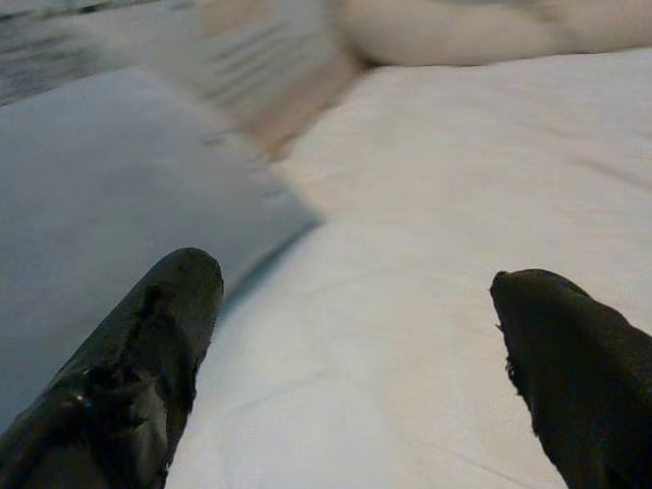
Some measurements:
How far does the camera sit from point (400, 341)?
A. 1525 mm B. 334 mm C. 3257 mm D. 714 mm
B. 334 mm
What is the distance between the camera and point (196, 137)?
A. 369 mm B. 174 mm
A. 369 mm
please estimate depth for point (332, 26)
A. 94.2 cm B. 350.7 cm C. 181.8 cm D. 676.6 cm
A. 94.2 cm
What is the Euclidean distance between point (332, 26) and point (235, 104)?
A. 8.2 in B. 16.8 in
B. 16.8 in
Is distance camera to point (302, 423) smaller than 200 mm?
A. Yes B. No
B. No
